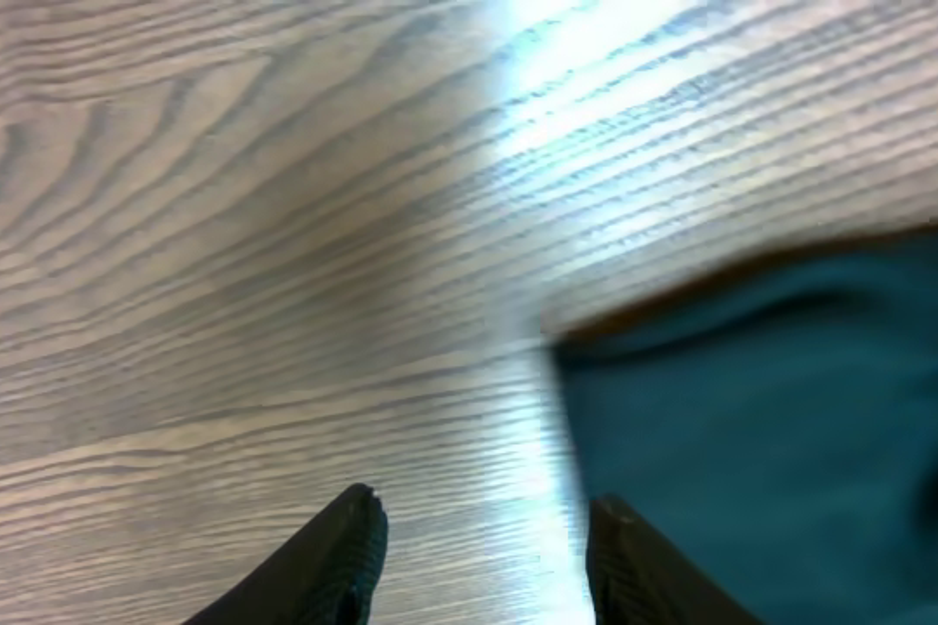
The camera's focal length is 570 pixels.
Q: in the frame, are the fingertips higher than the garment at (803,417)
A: no
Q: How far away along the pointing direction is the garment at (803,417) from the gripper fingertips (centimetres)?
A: 12.3
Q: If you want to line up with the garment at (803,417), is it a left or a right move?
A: right
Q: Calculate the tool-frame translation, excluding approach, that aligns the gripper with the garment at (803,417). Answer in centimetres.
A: 13.4 right / 7.1 down
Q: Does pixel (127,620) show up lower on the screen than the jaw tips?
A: yes
